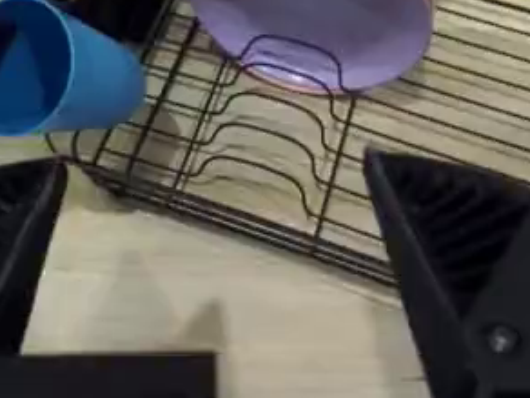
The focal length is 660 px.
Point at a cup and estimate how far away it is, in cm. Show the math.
Location: (78, 86)
Endpoints: (50, 131), (67, 15)
Size in pixels = √((67 − 50)² + (131 − 15)²) = 117 px
Real size ≈ 6.3 cm
Depth = focal length × real size / size in pixels = 660 × 6.3 / 117 = 35.5 cm
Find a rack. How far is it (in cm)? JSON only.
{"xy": [236, 153], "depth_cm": 52.2}
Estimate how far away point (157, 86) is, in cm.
55.1
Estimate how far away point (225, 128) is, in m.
0.533
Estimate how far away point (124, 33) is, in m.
0.533
